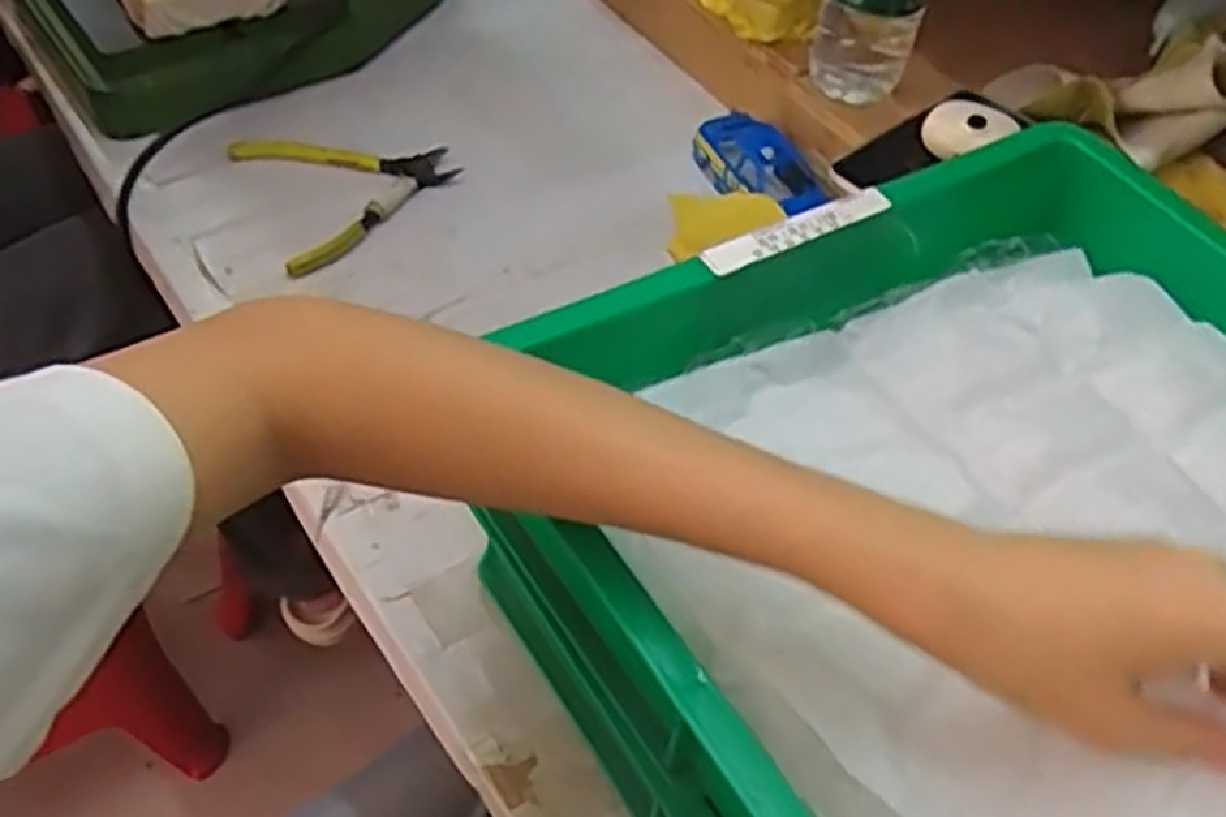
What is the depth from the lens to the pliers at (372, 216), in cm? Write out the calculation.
Edges: (226, 153), (447, 153)
Actual span across the view ≈ 15.1 cm
Span in pixels = 447 - 226 = 221 px
Focal length ≈ 1020 px
Depth = focal length · actual span / span in pixels = 1020 · 15.1 / 221 = 69.7 cm
